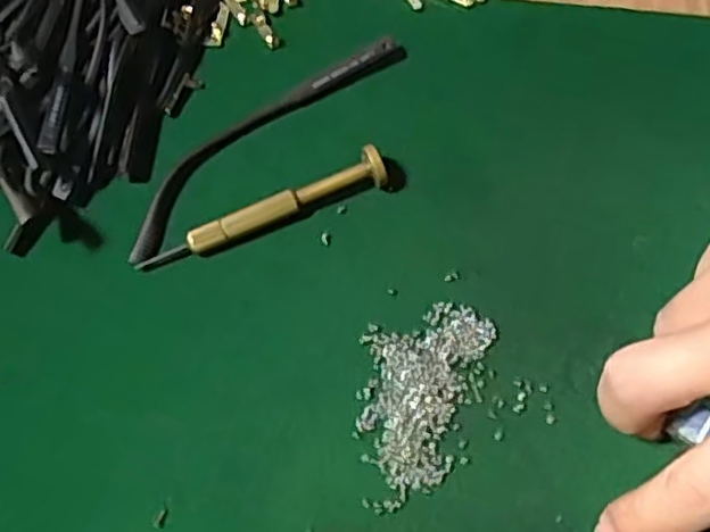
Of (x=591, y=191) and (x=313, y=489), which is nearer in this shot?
(x=313, y=489)

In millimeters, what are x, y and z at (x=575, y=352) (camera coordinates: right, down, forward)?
(73, 29, 250)

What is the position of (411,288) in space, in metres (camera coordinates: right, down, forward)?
(0.020, 0.008, 0.263)

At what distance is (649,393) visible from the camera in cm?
19.8

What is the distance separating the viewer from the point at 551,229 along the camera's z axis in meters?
0.270

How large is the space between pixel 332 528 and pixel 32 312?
130 mm

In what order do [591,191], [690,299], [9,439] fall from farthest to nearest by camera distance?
[591,191]
[9,439]
[690,299]

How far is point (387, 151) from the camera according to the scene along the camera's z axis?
0.931ft

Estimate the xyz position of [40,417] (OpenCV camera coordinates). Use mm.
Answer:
(-105, 51, 251)

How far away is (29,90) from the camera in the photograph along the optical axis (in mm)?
282

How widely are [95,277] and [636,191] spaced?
19.7 cm

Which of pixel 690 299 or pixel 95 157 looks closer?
pixel 690 299

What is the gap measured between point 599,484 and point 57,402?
6.98 inches

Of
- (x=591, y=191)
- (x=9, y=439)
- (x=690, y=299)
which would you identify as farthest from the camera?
(x=591, y=191)

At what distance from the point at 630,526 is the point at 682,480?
2.5 centimetres

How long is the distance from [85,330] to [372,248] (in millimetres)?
104

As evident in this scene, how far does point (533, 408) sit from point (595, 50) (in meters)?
0.148

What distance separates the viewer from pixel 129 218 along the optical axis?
0.913ft

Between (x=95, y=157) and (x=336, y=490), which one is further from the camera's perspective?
(x=95, y=157)

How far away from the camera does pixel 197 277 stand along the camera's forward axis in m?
0.267

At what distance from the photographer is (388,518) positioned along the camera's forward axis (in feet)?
0.761

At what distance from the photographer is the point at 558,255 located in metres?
0.266

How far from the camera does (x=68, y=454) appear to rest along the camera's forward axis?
0.803ft
